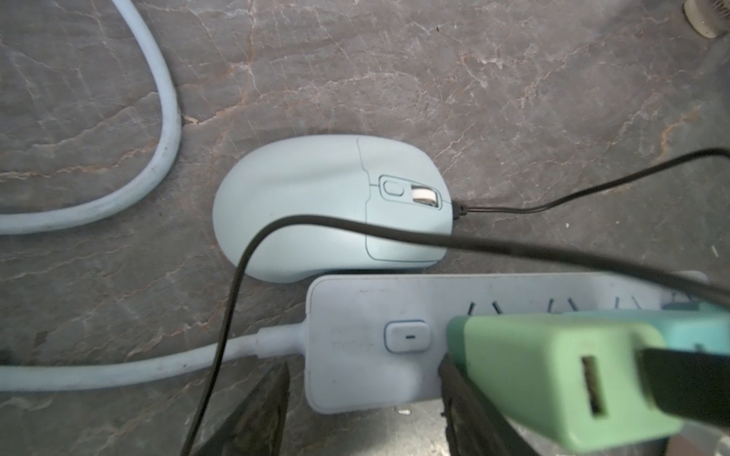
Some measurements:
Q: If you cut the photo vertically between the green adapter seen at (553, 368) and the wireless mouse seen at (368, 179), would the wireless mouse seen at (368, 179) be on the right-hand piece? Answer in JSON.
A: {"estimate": "no"}
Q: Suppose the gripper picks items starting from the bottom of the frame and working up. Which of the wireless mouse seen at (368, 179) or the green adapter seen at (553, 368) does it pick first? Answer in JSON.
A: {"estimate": "the green adapter"}
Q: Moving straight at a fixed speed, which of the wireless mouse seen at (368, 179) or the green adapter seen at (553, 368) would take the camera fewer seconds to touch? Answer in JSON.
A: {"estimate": "the green adapter"}
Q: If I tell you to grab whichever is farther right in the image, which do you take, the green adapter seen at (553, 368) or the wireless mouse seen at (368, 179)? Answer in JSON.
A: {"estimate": "the green adapter"}
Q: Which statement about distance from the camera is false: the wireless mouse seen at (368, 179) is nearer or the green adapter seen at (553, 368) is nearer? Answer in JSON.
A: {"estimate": "the wireless mouse is nearer"}
